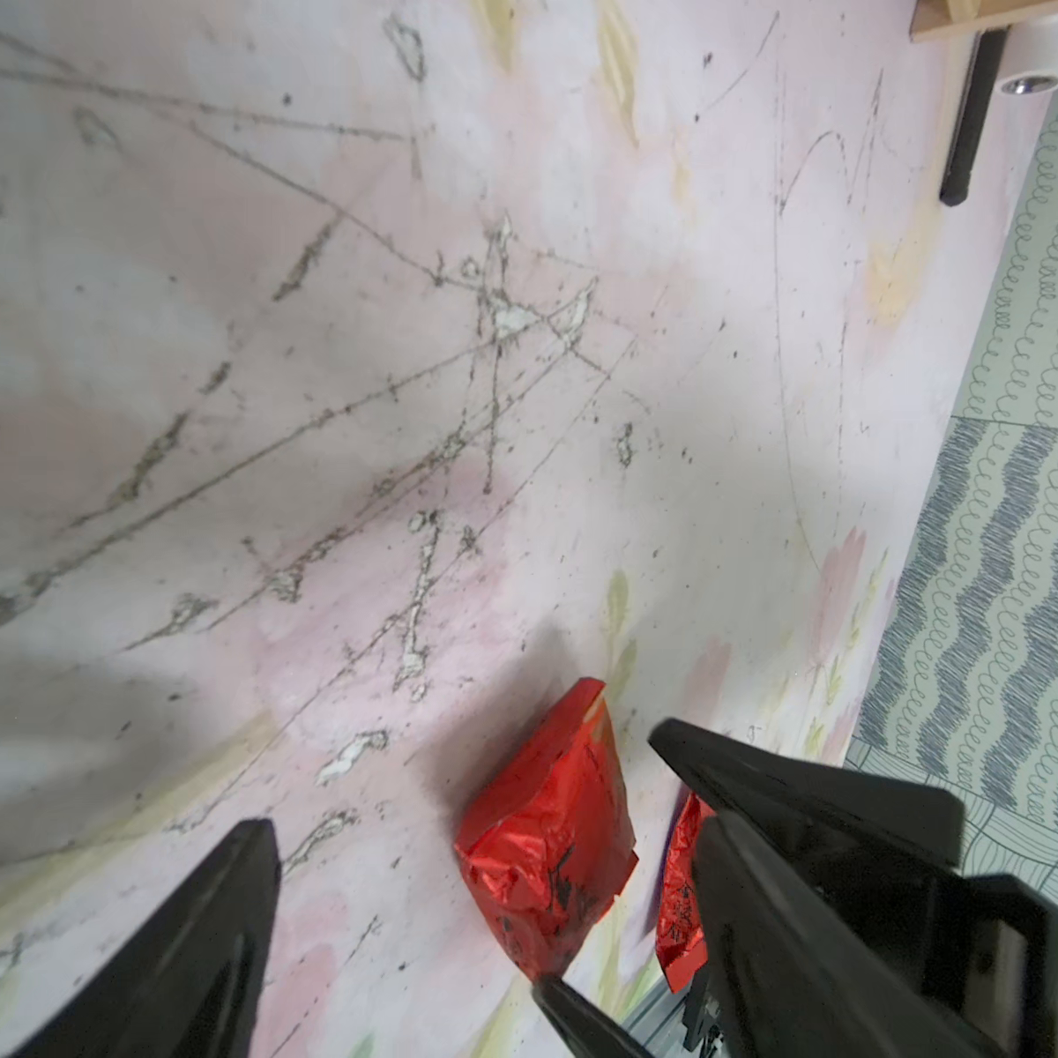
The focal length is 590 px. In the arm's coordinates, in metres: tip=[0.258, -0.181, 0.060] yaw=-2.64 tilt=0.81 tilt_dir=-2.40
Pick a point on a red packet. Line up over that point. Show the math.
Red packet: at (547, 857)
Spot straight below the gripper: (334, 723)
Offset right in the picture ≈ 0.041 m
Offset up in the picture ≈ -0.044 m
Picture right, in the arm's axes = (cos(yaw), sin(yaw)) = (cos(-2.64), sin(-2.64)) = (-0.877, -0.481)
Picture up, in the arm's axes = (-sin(yaw), cos(yaw)) = (0.481, -0.877)
Move = offset right × picture right + offset up × picture up = 0.041 × (-0.877, -0.481) + (-0.044) × (0.481, -0.877) = (-0.057, 0.019) m
New position = tip + move = (0.258, -0.181) + (-0.057, 0.019) = (0.201, -0.162) m
Distance to move = √((-0.057)² + 0.019²) = 0.060 m
Already lined up (within 0.02 m)? 0.060 ≥ 0.02, so no
